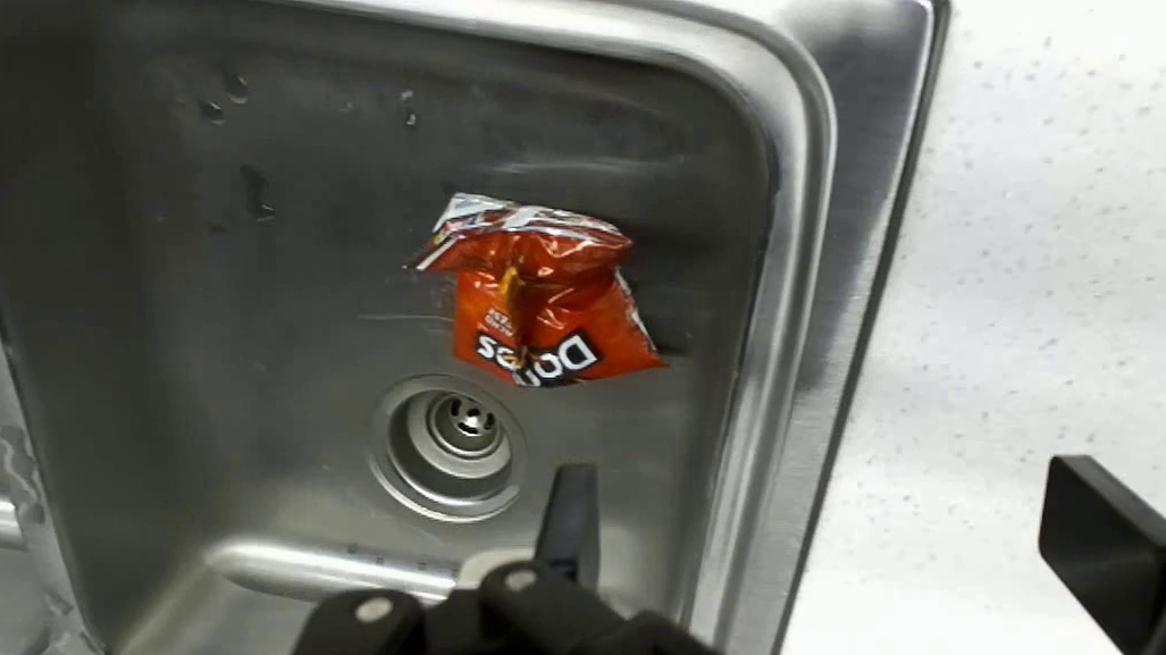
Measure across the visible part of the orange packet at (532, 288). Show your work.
Physical span: about 10.7 cm
Edge pixels: (510, 202), (558, 385)
Apparent span = sqrt((558 - 510)^2 + (385 - 202)^2) = 189 px
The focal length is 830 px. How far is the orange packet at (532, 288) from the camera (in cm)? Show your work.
Depth = focal length * physical span / apparent span = 830 * 10.7 / 189 = 47.0 cm
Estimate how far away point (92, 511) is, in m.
0.493
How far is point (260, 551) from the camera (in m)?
0.595
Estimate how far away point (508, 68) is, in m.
0.436
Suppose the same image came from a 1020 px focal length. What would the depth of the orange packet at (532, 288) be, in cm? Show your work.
Depth = focal length * physical span / apparent span = 1020 * 10.7 / 189 = 57.7 cm
